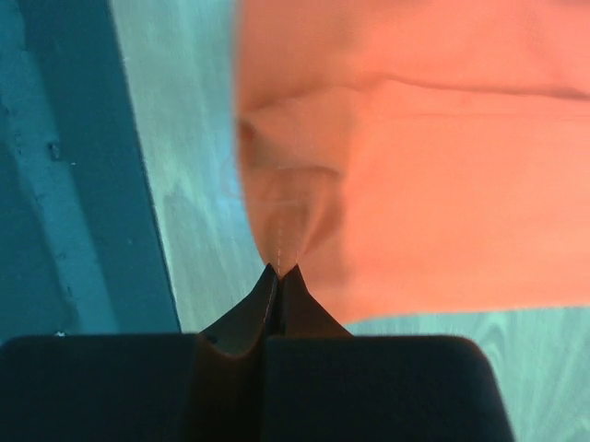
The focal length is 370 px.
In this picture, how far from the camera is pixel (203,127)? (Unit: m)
0.168

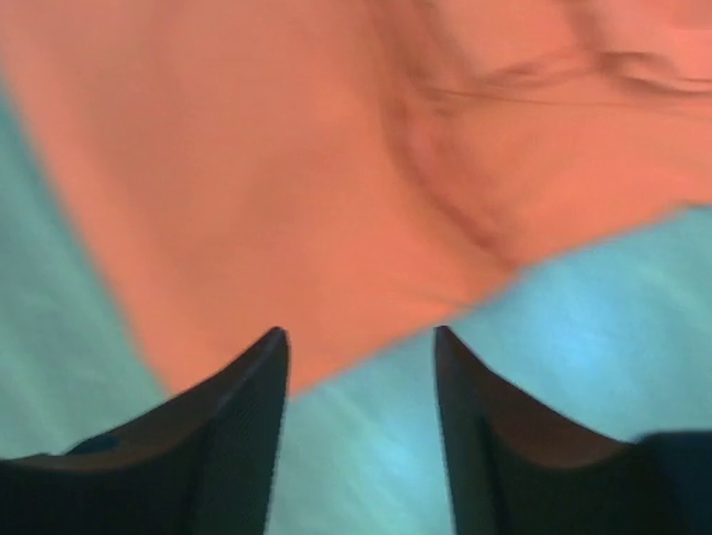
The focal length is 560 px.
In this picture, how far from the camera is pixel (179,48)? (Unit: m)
0.266

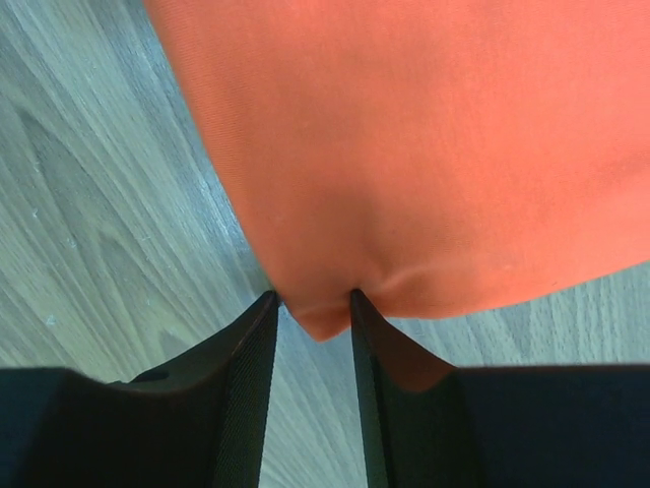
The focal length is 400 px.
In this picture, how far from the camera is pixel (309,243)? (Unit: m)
0.137

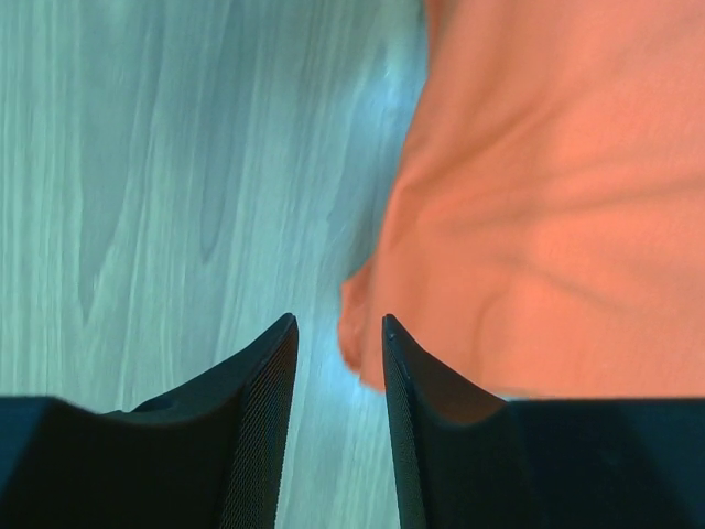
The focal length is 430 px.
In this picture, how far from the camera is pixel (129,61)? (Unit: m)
0.242

